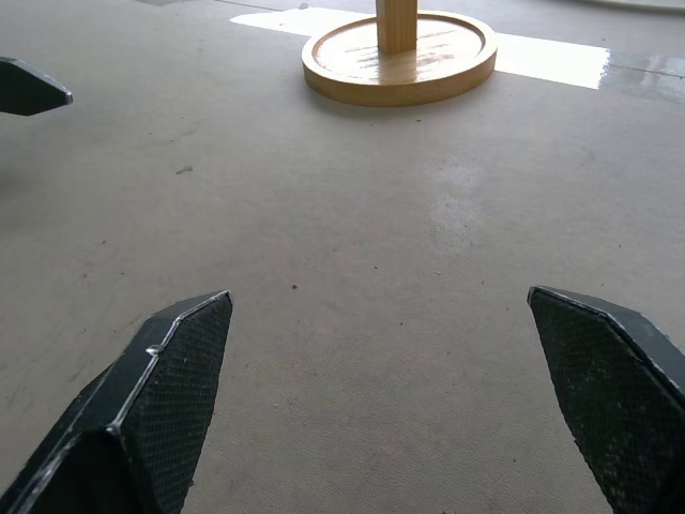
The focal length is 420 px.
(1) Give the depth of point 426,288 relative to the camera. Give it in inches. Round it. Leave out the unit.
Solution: 6
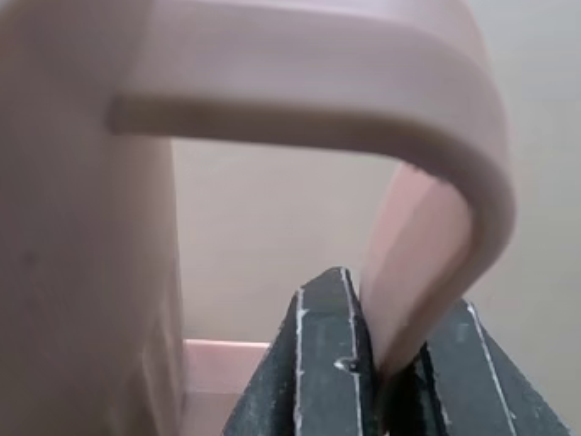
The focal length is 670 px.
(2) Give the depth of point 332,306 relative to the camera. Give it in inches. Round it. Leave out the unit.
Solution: 3
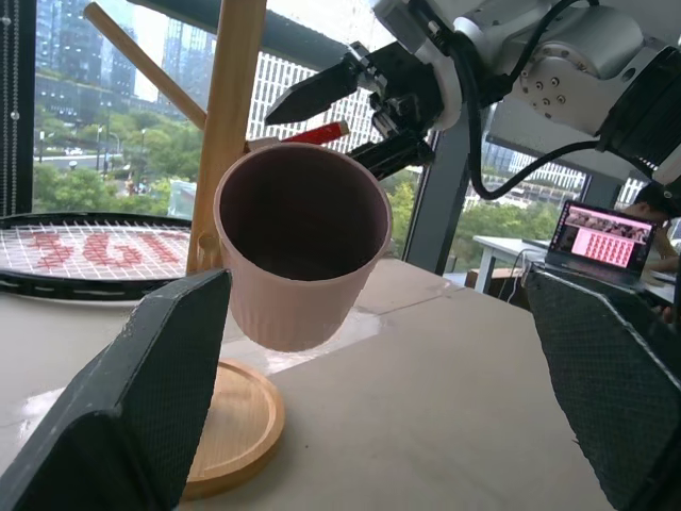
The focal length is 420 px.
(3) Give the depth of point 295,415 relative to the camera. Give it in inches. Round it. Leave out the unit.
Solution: 12
